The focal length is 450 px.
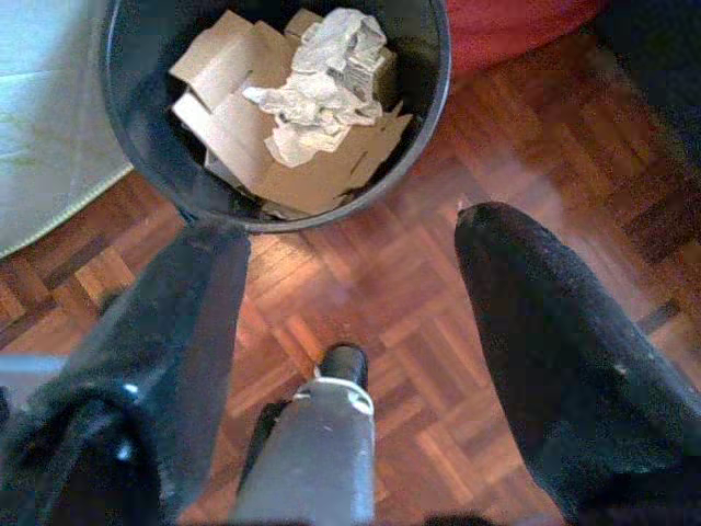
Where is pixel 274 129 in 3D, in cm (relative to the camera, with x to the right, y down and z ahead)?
(-8.1, -14.2, 49.2)

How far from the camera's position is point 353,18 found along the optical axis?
0.436 m

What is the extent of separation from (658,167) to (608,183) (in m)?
0.073

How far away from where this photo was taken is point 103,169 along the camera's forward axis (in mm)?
597

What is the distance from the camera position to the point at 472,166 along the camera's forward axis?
2.089 ft

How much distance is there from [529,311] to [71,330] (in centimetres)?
75.6

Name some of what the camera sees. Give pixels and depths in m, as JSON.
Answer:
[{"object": "bin", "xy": [275, 110], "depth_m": 0.489}, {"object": "parquet floor", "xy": [460, 363], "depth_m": 0.628}]

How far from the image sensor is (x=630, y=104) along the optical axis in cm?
62.1

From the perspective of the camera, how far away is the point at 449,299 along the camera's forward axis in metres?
0.631

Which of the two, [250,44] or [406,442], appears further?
[406,442]

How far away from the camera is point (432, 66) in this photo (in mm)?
367

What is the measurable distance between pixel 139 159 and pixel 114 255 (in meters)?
0.341

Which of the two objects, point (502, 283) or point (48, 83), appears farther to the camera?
point (48, 83)

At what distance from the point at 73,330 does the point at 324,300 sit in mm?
388

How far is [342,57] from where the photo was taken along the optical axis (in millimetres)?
452

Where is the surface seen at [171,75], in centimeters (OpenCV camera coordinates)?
(-17.5, -18.1, 43.6)

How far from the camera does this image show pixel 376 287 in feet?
2.110

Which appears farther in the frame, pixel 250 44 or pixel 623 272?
pixel 623 272
